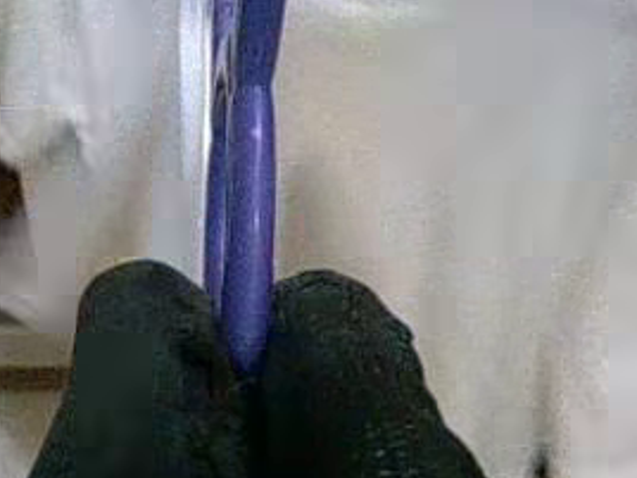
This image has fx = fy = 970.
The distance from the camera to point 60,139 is 19.5 inches.
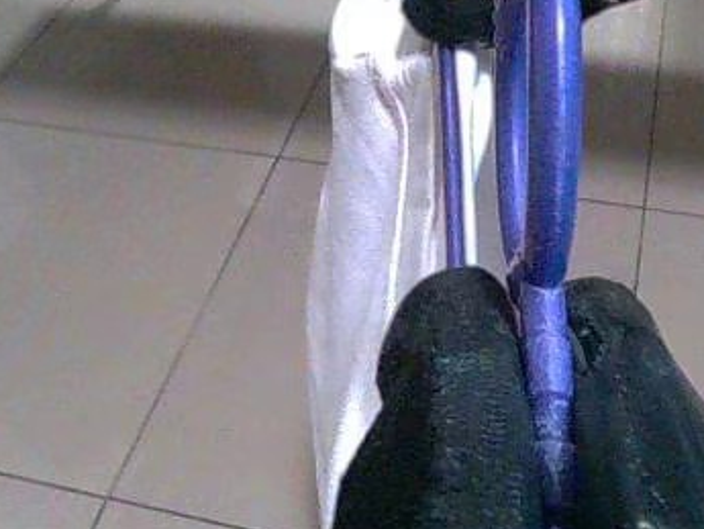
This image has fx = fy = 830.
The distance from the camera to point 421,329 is 3.0 inches.
